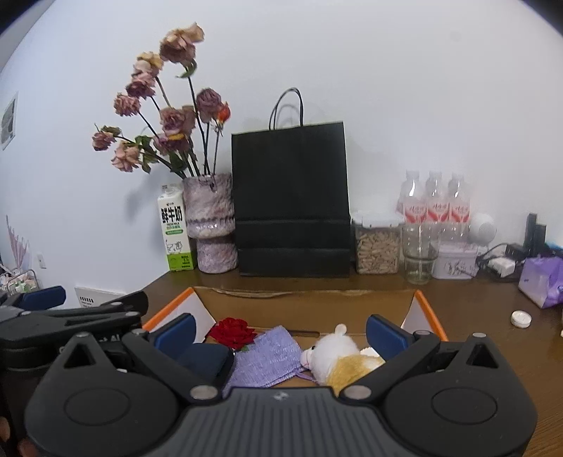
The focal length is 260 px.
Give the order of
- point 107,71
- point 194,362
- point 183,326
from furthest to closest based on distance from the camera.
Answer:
point 107,71, point 194,362, point 183,326

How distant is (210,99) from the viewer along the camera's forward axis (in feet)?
1.48

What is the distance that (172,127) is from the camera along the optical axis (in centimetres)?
45.3

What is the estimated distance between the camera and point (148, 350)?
73 millimetres

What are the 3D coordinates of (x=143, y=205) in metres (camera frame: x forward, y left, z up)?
(0.774, 0.461, 0.161)

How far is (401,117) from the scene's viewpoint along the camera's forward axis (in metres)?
0.53

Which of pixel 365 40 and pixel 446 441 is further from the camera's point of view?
pixel 365 40

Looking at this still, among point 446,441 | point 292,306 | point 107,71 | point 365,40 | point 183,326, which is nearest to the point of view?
point 446,441

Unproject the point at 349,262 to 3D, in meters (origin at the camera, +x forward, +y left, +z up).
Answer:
(0.554, -0.144, -0.019)

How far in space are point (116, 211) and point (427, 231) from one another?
98.3cm

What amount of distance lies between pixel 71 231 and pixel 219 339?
1.08 m

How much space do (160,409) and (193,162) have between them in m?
0.59

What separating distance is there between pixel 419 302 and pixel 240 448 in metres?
0.32

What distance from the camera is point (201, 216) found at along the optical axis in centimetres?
59.2

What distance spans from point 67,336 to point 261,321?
1.016ft

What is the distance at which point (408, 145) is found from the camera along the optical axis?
0.55 m

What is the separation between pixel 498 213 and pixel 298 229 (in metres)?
0.57

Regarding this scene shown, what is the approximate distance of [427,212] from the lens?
0.55 m

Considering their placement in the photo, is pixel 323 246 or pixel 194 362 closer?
pixel 194 362

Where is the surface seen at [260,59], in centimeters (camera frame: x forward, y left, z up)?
(55.7, 5.9, 51.8)

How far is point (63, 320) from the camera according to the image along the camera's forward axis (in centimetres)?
9.6

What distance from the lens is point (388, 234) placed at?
1.724 ft

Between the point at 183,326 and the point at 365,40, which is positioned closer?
the point at 183,326
